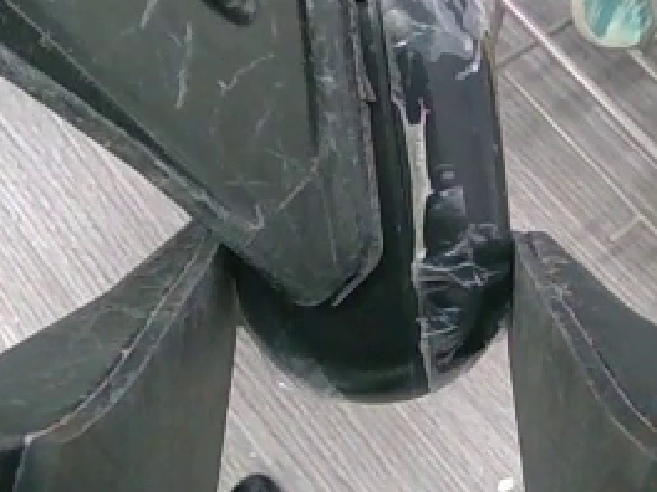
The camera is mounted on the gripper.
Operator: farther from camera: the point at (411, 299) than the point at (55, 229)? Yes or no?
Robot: no
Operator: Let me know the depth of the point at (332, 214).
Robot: around 12.0 cm
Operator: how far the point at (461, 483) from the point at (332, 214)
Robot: around 25.7 cm
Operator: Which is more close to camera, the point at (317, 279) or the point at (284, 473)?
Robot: the point at (317, 279)
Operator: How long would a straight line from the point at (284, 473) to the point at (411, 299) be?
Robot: around 24.2 cm
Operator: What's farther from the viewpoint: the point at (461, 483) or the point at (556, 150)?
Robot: the point at (556, 150)
